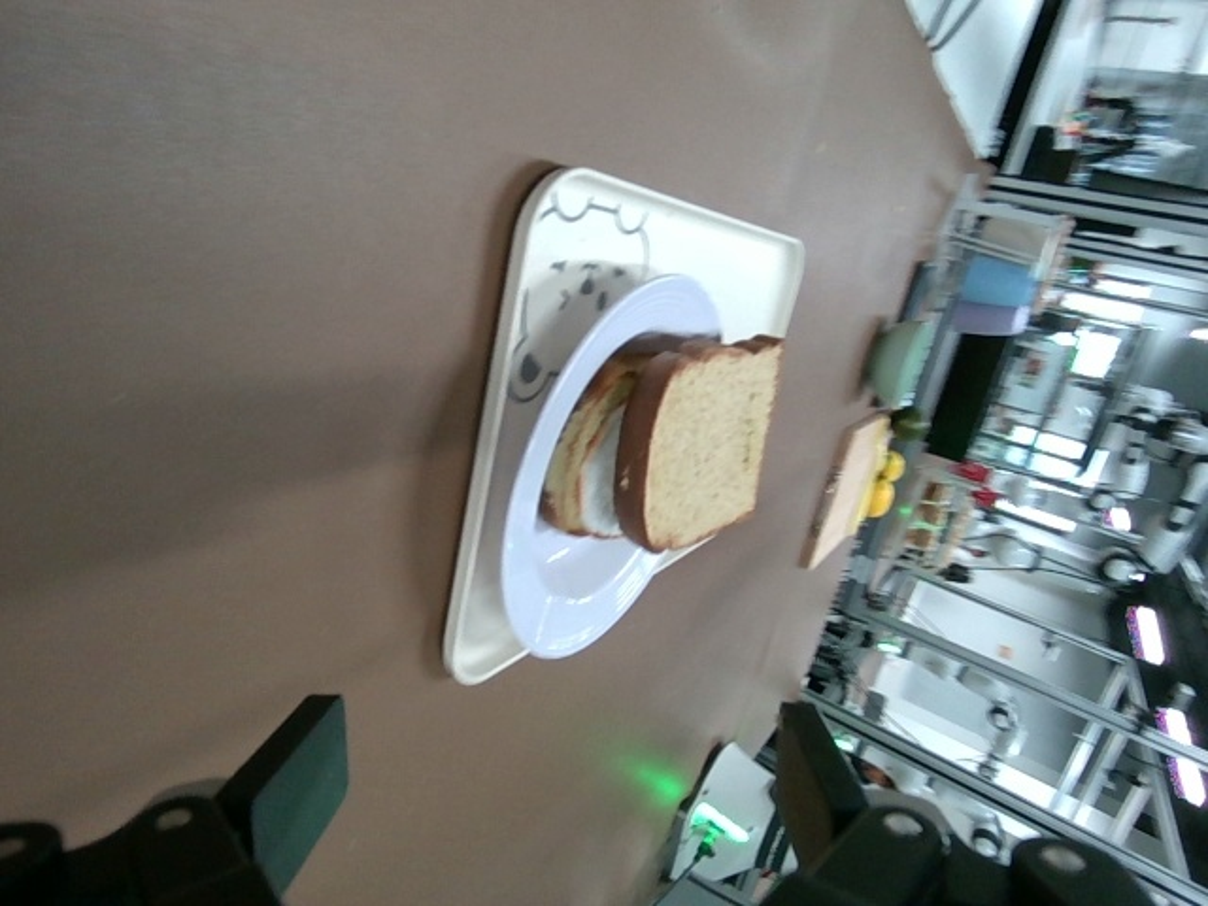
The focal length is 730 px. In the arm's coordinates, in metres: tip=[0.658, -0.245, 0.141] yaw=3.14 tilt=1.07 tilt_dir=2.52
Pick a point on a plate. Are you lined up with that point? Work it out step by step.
Plate: pixel (567, 606)
Going straight down, the gripper lands at: (190, 514)
Error right in the image: about 0.154 m
Error up in the image: about -0.167 m
Image right, in the arm's axes = (cos(yaw), sin(yaw)) = (cos(3.14), sin(3.14)) = (-1.000, 0.002)
Image up, in the arm's axes = (-sin(yaw), cos(yaw)) = (-0.002, -1.000)
Move = error right * image right + error up * image up = 0.154 * (-1.000, 0.002) + (-0.167) * (-0.002, -1.000) = (-0.154, 0.167) m
Goal = tip + move = (0.658, -0.245) + (-0.154, 0.167) = (0.504, -0.078) m
Distance to move = sqrt((-0.154)^2 + 0.167^2) = 0.227 m
Lined up (within 0.02 m)? 0.227 >= 0.02, so no
